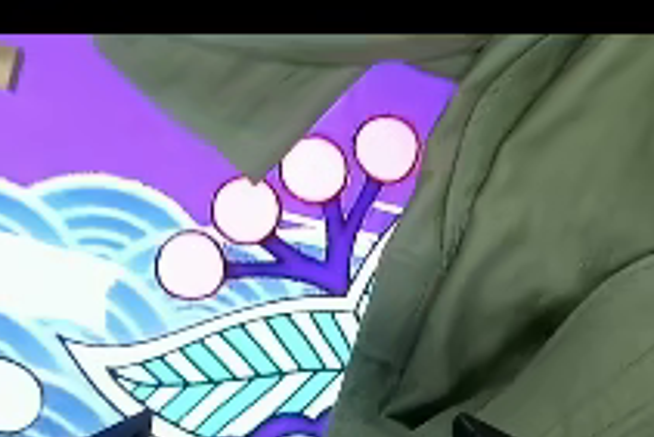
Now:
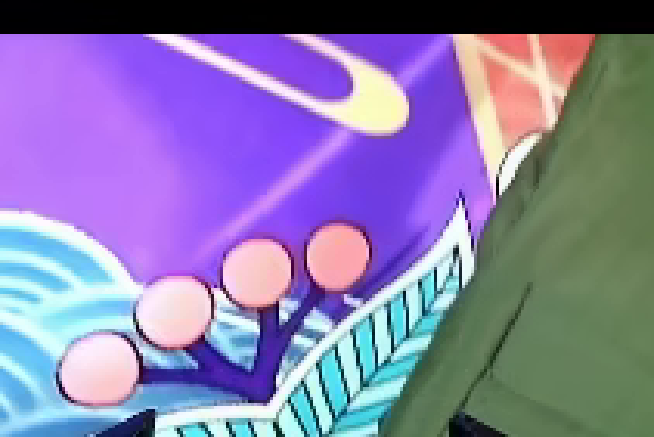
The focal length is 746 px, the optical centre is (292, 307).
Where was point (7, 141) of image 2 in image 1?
[85, 82]
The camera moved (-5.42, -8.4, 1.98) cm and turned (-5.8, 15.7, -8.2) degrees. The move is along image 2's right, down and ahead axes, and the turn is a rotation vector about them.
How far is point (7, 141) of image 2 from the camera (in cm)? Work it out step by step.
Same point in image 1: (85, 82)
Lens distortion: small
With the camera's turn undone = (85, 82) rotated by (5.8, -15.7, 8.2) degrees = (-126, -86)
Shift in y = -86 - 141 = -227 px
Pixels from centre = -86 - 307 = -393 px
Depth = (focal length * move down - pixels from centre * move ahead) / shift = (746 * (-8.4) - (-393) * 1.98) / (-227) = (-6266.4 - (-778.14)) / (-227) = -5488.26 / (-227) = 24.2 cm
